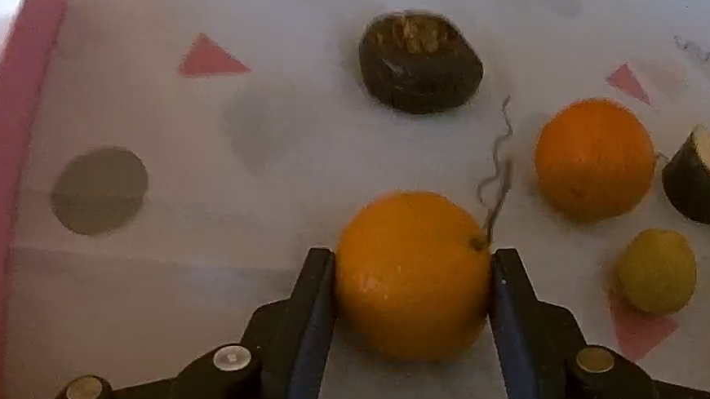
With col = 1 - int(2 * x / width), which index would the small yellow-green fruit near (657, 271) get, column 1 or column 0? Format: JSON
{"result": "column 0"}
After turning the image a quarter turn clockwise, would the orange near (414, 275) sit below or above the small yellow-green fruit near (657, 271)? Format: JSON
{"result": "above"}
